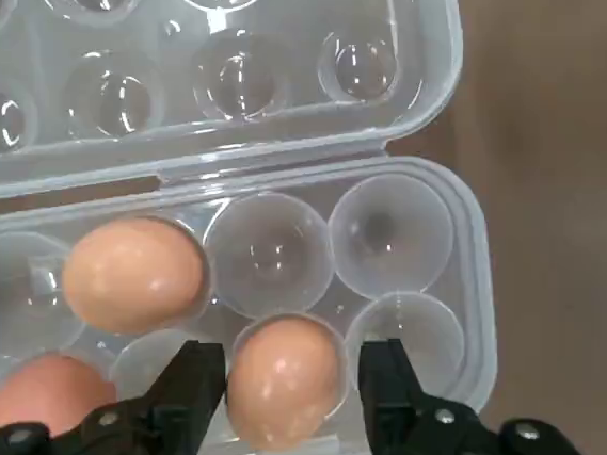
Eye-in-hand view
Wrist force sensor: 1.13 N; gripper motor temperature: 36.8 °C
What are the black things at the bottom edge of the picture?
The gripper's fingers
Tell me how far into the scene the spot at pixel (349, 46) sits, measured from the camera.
Around 158 mm
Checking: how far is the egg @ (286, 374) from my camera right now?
Around 140 mm
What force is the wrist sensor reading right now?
1.13 N
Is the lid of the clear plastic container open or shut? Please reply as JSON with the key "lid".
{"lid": "open"}
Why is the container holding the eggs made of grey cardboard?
It isn't; it's clear plastic.
